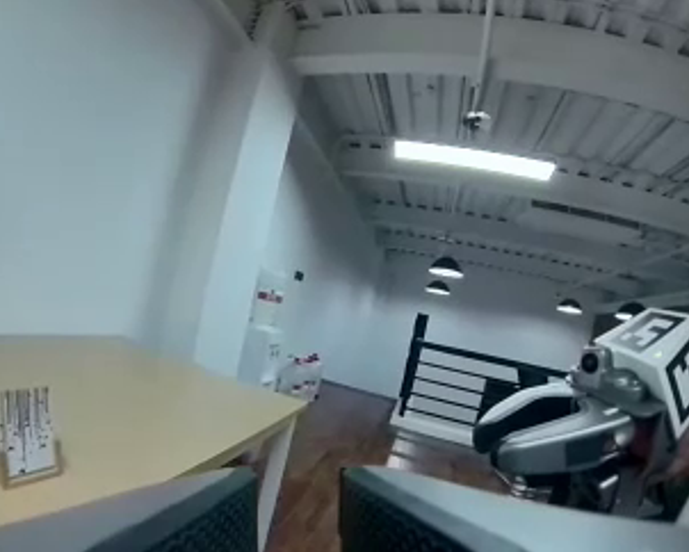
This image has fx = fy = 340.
The distance from the camera to point (x=306, y=254) is 3.28 m.
The camera is separated from point (x=179, y=35) by 1.34 m.
Point (x=562, y=62) and point (x=306, y=254) sit about 2.47 m from each other.
From point (x=179, y=35) to point (x=407, y=78) it is 1.68 m.
Ranking point (x=436, y=65) and point (x=201, y=418) by depth, the farther comes out as point (x=436, y=65).
Of point (x=562, y=62) and point (x=375, y=199), the camera is farther from point (x=375, y=199).
